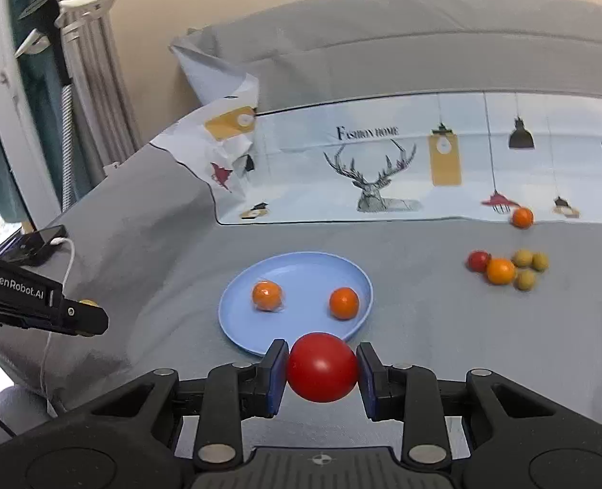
* **the spot at pixel (450, 188) distance from lens:** 654 mm
* **depth to the spot at pixel (400, 61):** 635 mm
* **distance camera to the spot at pixel (595, 293):** 359 mm
